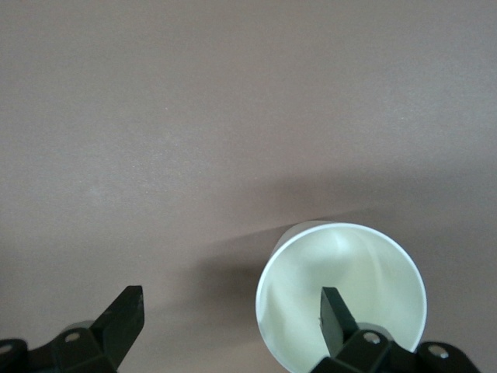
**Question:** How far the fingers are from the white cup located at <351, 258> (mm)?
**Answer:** Roughly 98 millimetres

